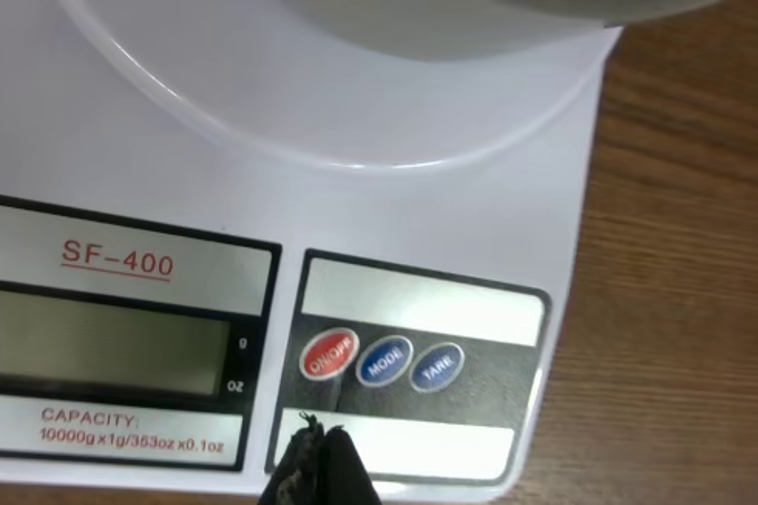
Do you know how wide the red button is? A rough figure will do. It measures about 16 millimetres.
